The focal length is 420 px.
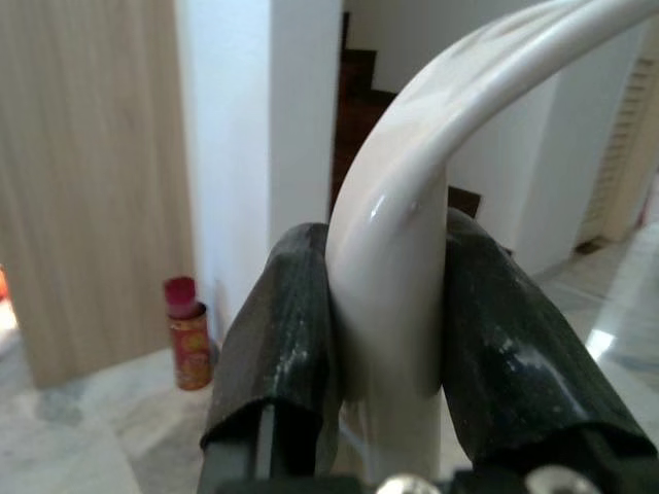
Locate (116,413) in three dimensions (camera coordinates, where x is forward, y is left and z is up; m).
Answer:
(1.026, 0.525, -0.430)

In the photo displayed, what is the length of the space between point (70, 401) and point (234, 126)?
0.819m

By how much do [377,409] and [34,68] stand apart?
3.445ft

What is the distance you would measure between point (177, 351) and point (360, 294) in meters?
1.109

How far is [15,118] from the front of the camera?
857 mm

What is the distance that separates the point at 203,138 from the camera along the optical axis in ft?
3.139

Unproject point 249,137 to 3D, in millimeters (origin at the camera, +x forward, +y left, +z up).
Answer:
(806, 155, 196)

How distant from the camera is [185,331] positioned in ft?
3.379

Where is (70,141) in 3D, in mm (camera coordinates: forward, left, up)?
(918, 570, 214)

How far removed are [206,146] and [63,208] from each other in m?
0.358

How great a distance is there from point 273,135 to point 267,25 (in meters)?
0.179

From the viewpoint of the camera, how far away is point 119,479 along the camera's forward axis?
2.869 ft

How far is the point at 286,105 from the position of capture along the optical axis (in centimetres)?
74.7

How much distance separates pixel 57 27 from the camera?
0.844 metres

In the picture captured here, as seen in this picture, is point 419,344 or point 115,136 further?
point 115,136

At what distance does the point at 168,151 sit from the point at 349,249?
3.561ft

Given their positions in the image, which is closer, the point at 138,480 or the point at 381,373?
the point at 381,373

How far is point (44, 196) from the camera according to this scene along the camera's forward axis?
925 millimetres

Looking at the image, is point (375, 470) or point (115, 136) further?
point (115, 136)

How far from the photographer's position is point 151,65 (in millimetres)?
953

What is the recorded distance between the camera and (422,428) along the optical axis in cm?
7.9
